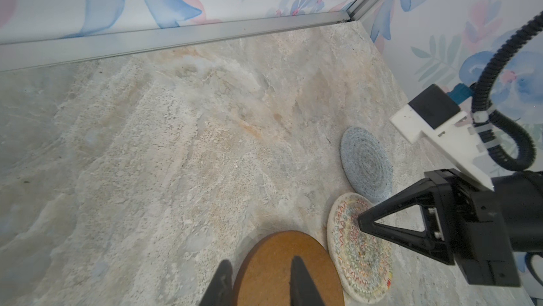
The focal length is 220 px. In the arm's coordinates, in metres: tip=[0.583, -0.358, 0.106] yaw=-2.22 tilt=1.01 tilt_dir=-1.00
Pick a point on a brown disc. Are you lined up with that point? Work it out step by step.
Brown disc: at (261, 301)
Spot straight below the gripper: (200, 267)
Gap right in the picture ≈ 0.046 m
Gap up in the picture ≈ -0.022 m
Picture right, in the arm's axes = (cos(yaw), sin(yaw)) = (cos(-2.22), sin(-2.22)) = (-0.605, -0.797)
Picture up, in the arm's axes = (-sin(yaw), cos(yaw)) = (0.797, -0.605)
Move = gap right × picture right + gap up × picture up = 0.046 × (-0.605, -0.797) + (-0.022) × (0.797, -0.605) = (-0.045, -0.023) m
New position = tip + move = (0.583, -0.358) + (-0.045, -0.023) = (0.538, -0.381) m
Distance to move = √((-0.045)² + (-0.023)²) = 0.051 m
Lined up (within 0.02 m)? 0.051 ≥ 0.02, so no
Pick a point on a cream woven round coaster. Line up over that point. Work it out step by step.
Cream woven round coaster: at (359, 252)
Spot straight below the gripper: (200, 267)
Gap right in the picture ≈ 0.173 m
Gap up in the picture ≈ 0.009 m
Picture right, in the arm's axes = (cos(yaw), sin(yaw)) = (cos(-2.22), sin(-2.22)) = (-0.605, -0.797)
Picture up, in the arm's axes = (-sin(yaw), cos(yaw)) = (0.797, -0.605)
Move = gap right × picture right + gap up × picture up = 0.173 × (-0.605, -0.797) + 0.009 × (0.797, -0.605) = (-0.097, -0.143) m
New position = tip + move = (0.583, -0.358) + (-0.097, -0.143) = (0.486, -0.501) m
Distance to move = √((-0.097)² + (-0.143)²) = 0.173 m
Lined up before the move (within 0.02 m)? 0.173 ≥ 0.02, so no
